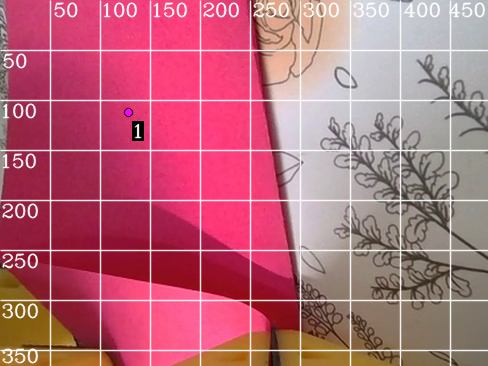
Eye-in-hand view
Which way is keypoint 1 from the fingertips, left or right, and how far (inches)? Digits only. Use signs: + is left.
+1.4
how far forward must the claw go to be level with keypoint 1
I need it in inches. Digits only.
1.4
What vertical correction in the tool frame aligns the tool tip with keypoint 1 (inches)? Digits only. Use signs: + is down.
-1.6
